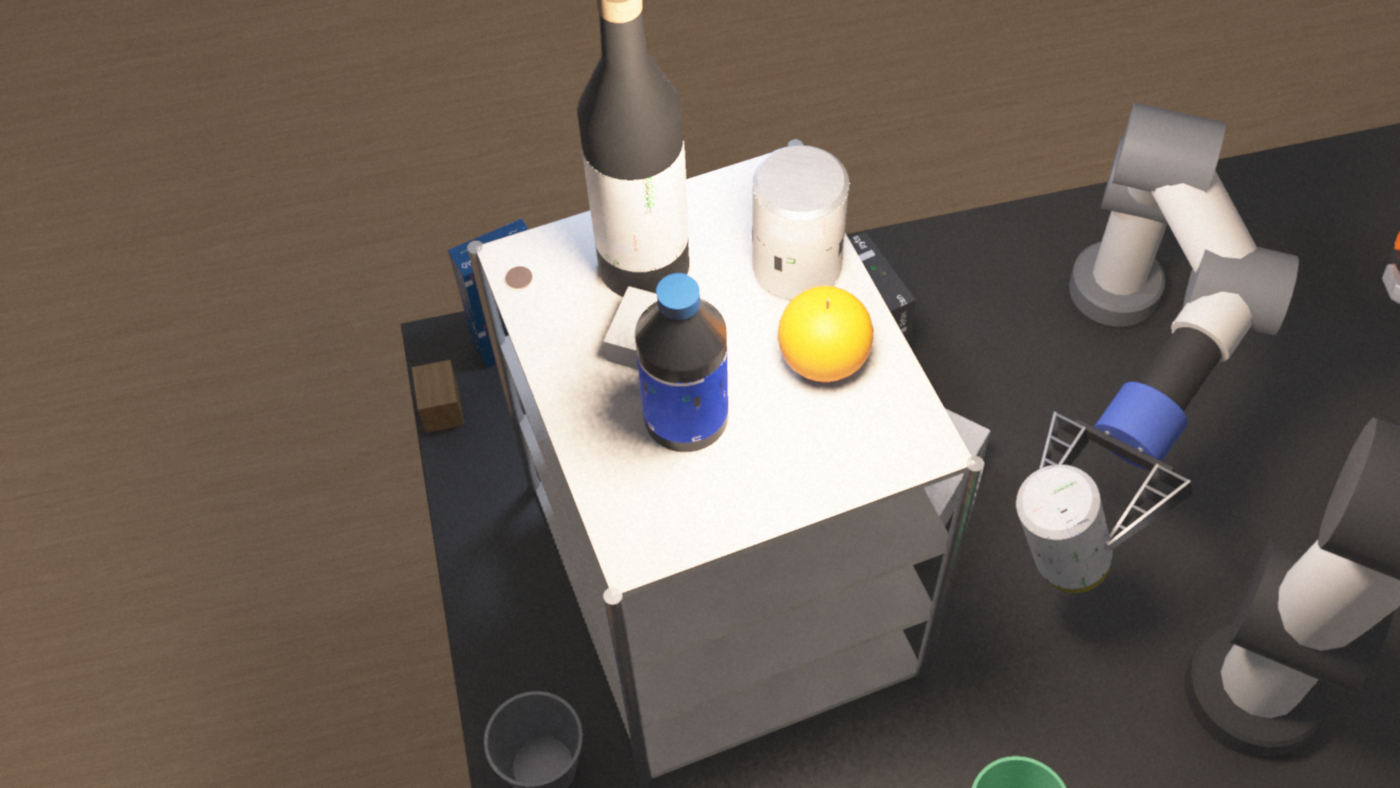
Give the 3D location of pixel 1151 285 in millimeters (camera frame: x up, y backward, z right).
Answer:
(121, -1705, 505)

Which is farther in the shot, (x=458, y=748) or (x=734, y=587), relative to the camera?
(x=458, y=748)

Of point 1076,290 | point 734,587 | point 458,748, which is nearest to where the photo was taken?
point 734,587

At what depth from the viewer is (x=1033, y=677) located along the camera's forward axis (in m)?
1.499

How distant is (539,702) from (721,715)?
0.589ft

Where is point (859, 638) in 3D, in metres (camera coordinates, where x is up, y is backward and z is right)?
(-0.220, -1.370, 0.143)

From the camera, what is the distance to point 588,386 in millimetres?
1197

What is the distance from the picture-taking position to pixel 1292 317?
5.640ft

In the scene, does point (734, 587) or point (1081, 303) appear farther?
point (1081, 303)

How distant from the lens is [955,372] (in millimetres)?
1692

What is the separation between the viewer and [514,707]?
1423 mm

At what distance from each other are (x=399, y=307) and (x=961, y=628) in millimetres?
1682

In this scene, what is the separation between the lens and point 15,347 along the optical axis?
2.904 meters

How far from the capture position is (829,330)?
1140 millimetres

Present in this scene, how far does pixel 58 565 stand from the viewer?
2653mm

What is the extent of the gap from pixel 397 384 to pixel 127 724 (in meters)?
0.754

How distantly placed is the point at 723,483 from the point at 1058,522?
0.331m

